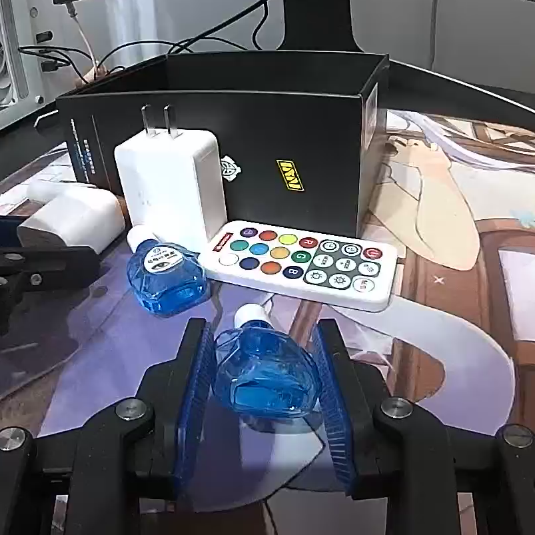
How wide must the gripper open to fit around the blue bottle @ (x=167, y=280)? roughly 29 millimeters
How far is it from the black box @ (x=296, y=123) over to the blue bottle @ (x=167, y=280)? roughly 83 millimeters
In this picture, how far from the camera is the blue bottle @ (x=167, y=280)? roughly 157 millimeters
What's the camera depth reading for the black box? roughly 167 millimeters
